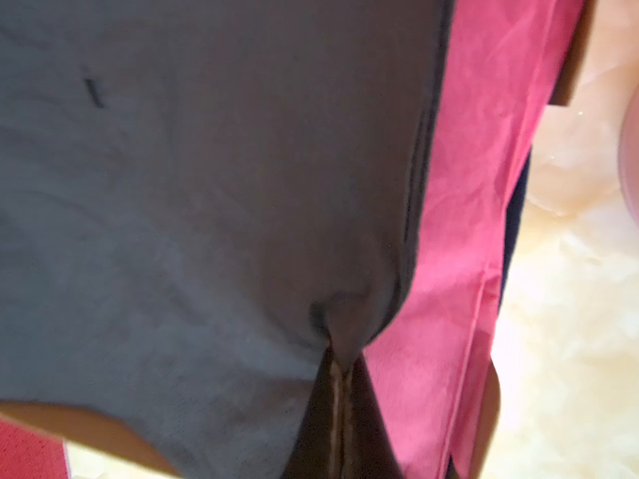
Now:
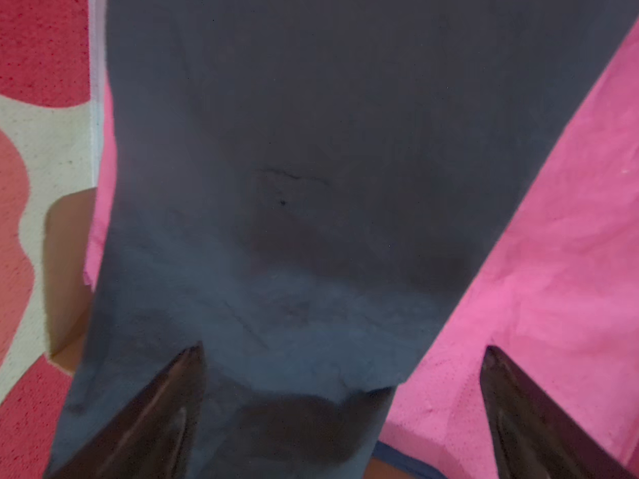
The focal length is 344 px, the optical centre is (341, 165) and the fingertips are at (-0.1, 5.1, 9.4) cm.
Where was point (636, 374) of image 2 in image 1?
[453, 327]
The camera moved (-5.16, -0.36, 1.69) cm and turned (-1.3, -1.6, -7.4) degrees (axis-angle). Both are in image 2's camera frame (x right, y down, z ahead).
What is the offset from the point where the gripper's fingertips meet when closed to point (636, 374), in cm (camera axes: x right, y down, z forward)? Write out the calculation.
Same point in image 1: (453, 327)
Lens distortion: small
With the camera's turn undone = (453, 327) rotated by (1.3, 1.6, 7.4) degrees = (441, 333)
Disparity in x = 441 - 636 = -195 px
Pixels from centre = 441 - 341 = 100 px
Depth = (focal length * move right - pixels from centre * move ahead) / disparity = (344 * (-5.16) - 100 * 1.69) / (-195) = (-1775.04 - 169) / (-195) = -1944.04 / (-195) = 10.0 cm
Right of the camera ~ 8.6 cm
Down from the camera ~ 5.7 cm
Offset = (right, down, depth) - fingertips = (8.6, 5.7, 10.0) - (-0.1, 5.1, 9.4) = (8.7, 0.6, 0.6) cm
Between the fingers? no
